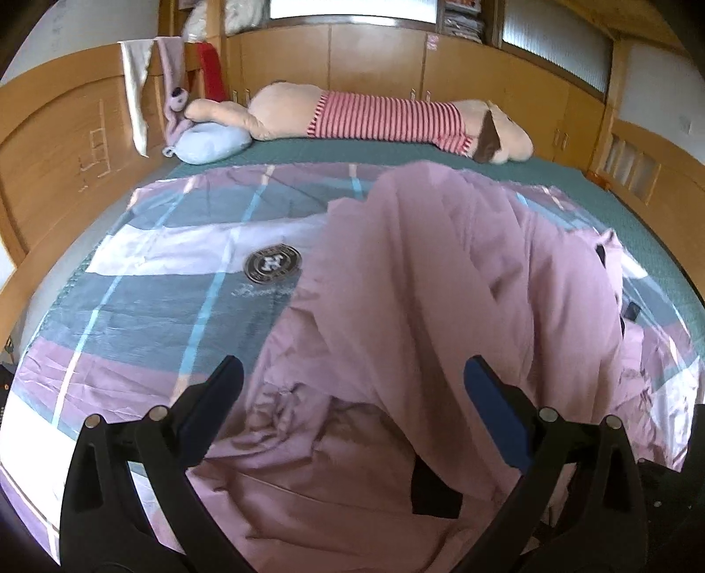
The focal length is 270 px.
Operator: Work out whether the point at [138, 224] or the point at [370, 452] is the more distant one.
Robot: The point at [138, 224].
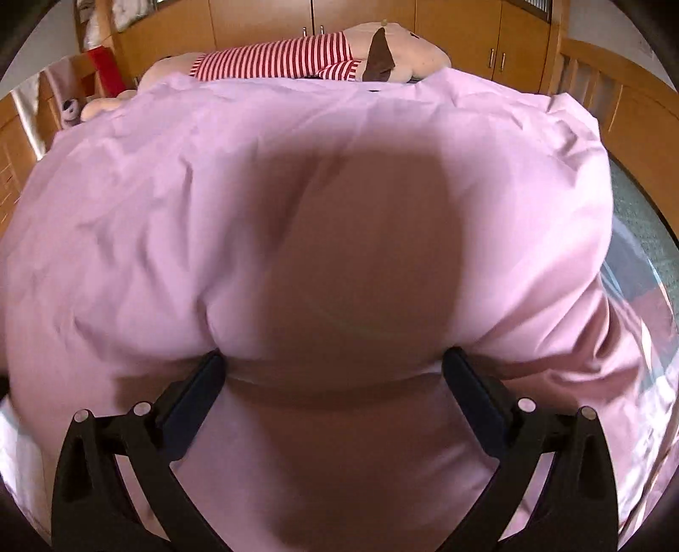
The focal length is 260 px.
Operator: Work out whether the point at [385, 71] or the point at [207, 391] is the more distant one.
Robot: The point at [385, 71].
